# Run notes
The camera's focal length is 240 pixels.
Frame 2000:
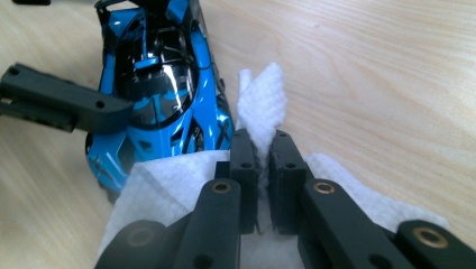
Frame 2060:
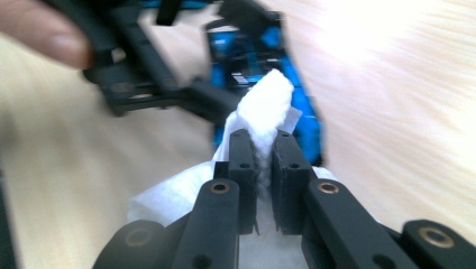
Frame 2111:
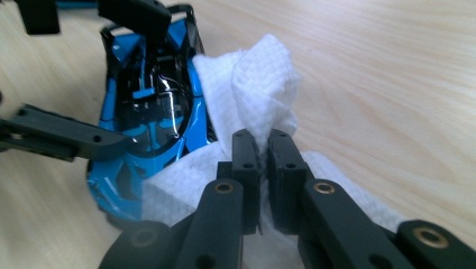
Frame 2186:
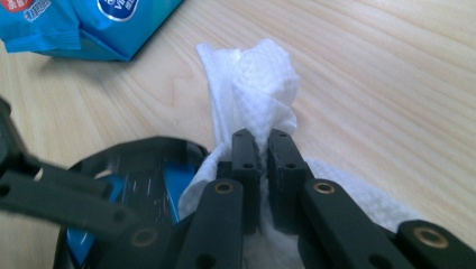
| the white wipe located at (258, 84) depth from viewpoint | 9cm |
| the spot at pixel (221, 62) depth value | 10cm |
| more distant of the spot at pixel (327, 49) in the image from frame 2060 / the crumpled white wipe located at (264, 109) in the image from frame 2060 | the spot at pixel (327, 49) in the image from frame 2060 |
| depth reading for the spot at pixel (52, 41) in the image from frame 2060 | 10cm |
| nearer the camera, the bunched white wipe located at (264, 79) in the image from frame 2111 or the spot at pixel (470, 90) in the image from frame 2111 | the bunched white wipe located at (264, 79) in the image from frame 2111 |
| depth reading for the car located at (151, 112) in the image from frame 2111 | 13cm |
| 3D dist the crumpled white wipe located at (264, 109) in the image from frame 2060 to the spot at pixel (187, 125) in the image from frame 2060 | 11cm |
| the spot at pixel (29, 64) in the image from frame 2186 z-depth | 23cm |
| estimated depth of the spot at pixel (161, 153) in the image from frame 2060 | 17cm |
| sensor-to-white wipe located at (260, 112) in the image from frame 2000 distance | 9cm |
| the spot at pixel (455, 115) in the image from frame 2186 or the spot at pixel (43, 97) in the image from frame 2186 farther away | the spot at pixel (43, 97) in the image from frame 2186 |
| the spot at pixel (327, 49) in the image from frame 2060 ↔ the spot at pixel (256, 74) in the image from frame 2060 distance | 9cm |
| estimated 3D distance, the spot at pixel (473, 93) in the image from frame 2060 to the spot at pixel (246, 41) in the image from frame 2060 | 17cm |
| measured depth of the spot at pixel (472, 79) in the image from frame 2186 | 11cm |
